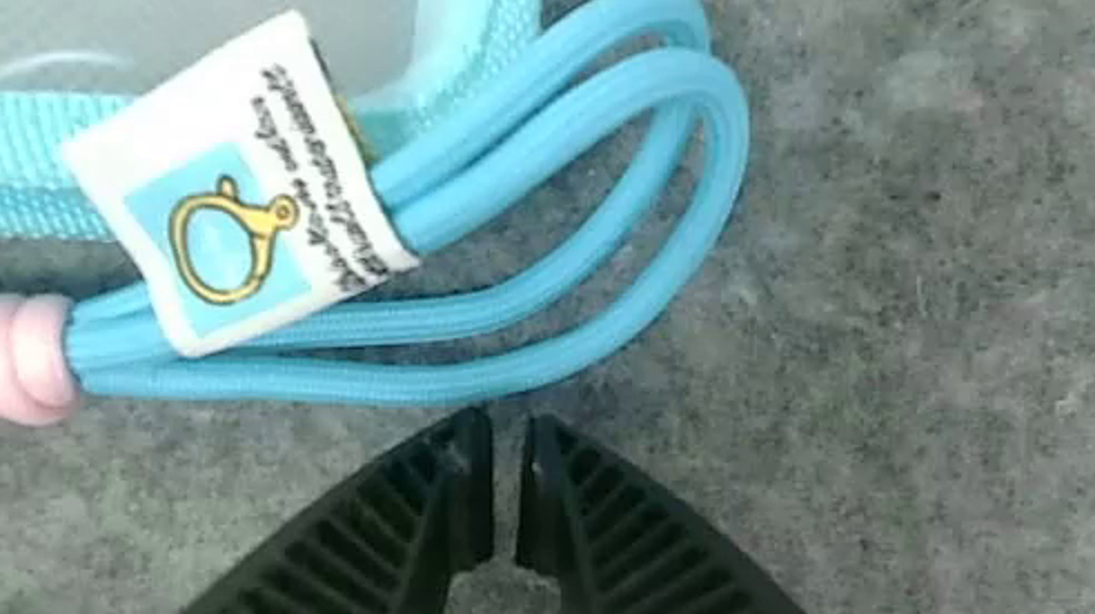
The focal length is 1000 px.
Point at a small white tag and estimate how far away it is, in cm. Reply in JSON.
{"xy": [228, 179], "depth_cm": 10.4}
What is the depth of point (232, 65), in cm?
10.1
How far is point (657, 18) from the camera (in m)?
0.113
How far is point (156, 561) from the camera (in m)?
0.127
